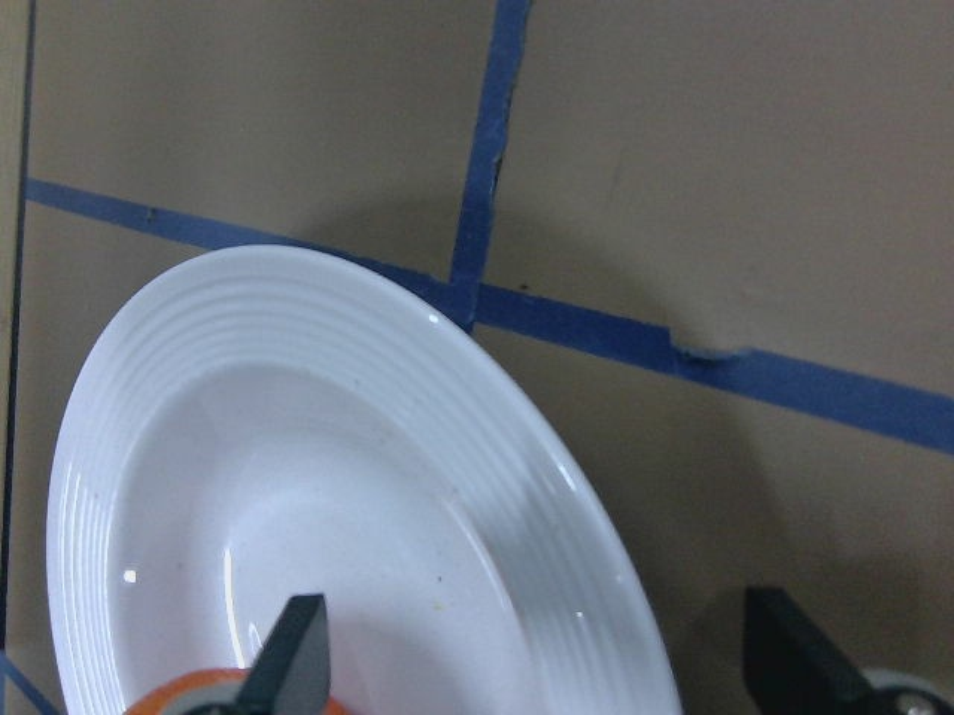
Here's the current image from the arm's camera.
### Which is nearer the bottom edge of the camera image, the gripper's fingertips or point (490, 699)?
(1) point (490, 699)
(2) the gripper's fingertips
1

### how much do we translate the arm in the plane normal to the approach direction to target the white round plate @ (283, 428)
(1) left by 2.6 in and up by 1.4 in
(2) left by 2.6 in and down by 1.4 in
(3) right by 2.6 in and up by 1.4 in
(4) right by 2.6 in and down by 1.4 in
1

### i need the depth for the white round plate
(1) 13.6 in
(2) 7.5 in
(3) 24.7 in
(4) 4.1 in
2

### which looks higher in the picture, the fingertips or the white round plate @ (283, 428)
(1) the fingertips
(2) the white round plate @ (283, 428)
2

